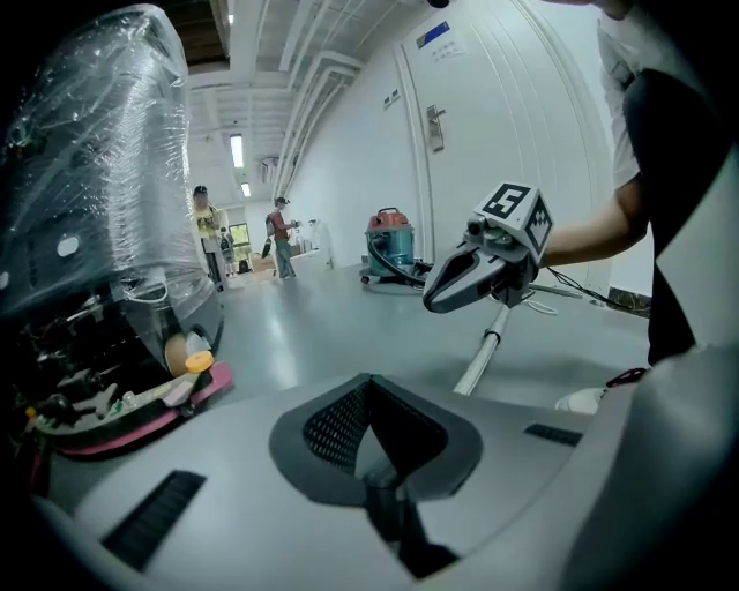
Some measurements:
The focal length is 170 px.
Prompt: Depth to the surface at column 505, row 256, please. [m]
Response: 0.17 m.

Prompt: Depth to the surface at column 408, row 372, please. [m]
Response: 0.37 m.

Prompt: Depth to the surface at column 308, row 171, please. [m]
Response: 2.95 m.

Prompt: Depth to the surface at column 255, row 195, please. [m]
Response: 4.90 m.

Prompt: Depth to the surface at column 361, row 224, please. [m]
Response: 1.94 m.

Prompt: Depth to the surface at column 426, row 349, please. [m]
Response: 0.44 m.

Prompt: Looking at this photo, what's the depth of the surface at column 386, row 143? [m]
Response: 1.26 m.

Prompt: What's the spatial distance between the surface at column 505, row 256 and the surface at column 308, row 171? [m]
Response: 3.89 m.

